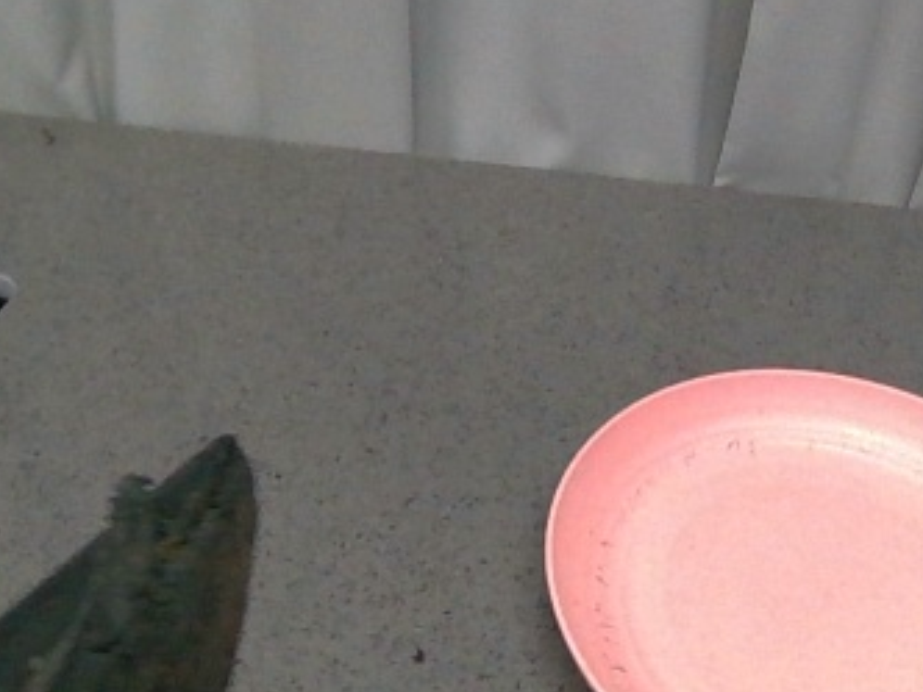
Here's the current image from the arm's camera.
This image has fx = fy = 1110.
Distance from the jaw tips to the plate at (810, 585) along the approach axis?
Approximately 24.6 centimetres.
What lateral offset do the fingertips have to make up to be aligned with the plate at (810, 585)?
10.0 centimetres right, roughly.
